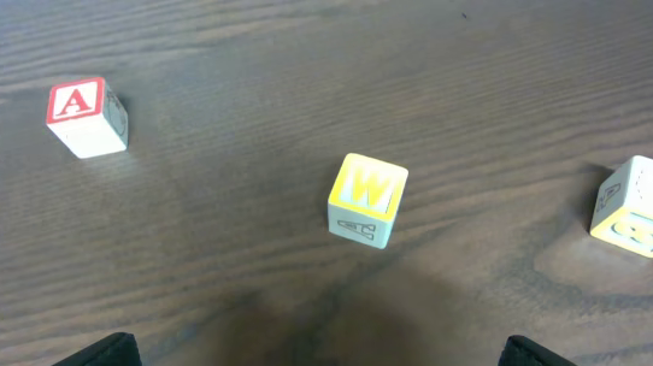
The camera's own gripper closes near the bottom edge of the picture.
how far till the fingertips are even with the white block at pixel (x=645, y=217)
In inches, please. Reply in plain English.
The approach depth from the fingertips to the white block at pixel (x=645, y=217) is about 3.1 in.
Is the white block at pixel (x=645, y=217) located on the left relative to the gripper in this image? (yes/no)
no
